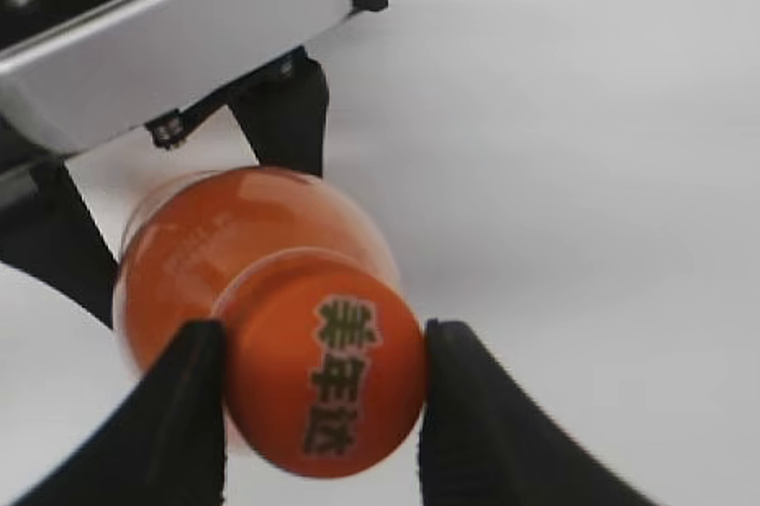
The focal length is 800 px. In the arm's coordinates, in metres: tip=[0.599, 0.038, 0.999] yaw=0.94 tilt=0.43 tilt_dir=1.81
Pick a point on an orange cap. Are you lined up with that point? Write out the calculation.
Orange cap: at (326, 369)
Where the gripper would land: (326, 387)
Gap right in the picture ~ -0.004 m
Gap up in the picture ~ 0.007 m
Picture right, in the arm's axes = (cos(yaw), sin(yaw)) = (cos(0.94), sin(0.94)) = (0.590, 0.808)
Picture up, in the arm's axes = (-sin(yaw), cos(yaw)) = (-0.808, 0.590)
Move = gap right * picture right + gap up * picture up = -0.004 * (0.590, 0.808) + 0.007 * (-0.808, 0.590) = (-0.008, 0.001) m
Target = tip + move = (0.599, 0.038) + (-0.008, 0.001) = (0.591, 0.039) m
Length of the move = sqrt((-0.008)**2 + 0.001**2) = 0.008 m
Lined up (within 0.02 m)? 0.008 < 0.02, so yes
